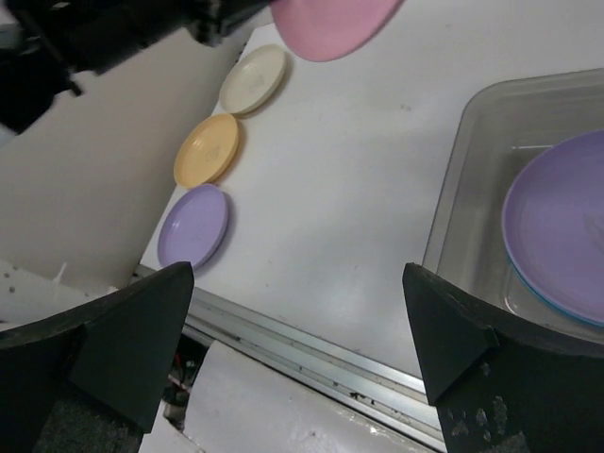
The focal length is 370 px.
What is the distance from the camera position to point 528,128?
0.45 metres

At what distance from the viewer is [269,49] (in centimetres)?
89.8

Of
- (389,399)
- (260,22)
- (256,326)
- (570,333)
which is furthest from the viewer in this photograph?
(260,22)

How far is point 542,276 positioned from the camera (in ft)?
1.23

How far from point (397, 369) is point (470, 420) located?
0.39m

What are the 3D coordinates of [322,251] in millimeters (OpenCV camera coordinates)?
(18, 43, 575)

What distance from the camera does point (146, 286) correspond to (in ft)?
0.37

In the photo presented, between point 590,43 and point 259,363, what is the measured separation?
62.3cm

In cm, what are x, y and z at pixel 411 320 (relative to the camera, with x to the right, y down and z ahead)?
(3.7, 3.6, 13.8)

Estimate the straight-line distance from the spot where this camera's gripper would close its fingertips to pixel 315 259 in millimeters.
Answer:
429

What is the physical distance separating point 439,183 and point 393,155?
0.10 m

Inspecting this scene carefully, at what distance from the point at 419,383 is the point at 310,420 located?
14.8cm

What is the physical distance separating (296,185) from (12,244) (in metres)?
0.57

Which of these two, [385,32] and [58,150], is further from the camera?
[58,150]

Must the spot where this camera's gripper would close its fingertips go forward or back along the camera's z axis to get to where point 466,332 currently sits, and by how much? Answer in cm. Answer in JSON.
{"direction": "back", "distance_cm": 6.0}

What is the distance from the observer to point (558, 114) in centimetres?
41.8

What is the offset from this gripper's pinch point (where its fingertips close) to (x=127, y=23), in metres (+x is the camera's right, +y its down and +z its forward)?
(-0.145, -0.185, 0.153)

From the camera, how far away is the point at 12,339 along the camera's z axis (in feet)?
0.24

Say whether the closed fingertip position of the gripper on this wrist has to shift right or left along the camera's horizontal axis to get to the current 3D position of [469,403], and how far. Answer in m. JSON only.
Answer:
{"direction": "right", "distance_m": 0.044}

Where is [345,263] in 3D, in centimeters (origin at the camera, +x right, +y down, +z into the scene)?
(5.2, 5.8, 54.2)

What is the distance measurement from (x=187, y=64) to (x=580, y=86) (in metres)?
0.87

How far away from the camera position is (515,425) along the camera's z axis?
0.07 meters

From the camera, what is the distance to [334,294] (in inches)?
20.95

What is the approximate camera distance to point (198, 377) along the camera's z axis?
0.60 metres

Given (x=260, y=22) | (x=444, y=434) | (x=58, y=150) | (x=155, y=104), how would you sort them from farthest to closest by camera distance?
(x=260, y=22)
(x=155, y=104)
(x=58, y=150)
(x=444, y=434)

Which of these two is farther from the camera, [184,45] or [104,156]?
[184,45]

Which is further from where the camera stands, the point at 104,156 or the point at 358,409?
the point at 104,156
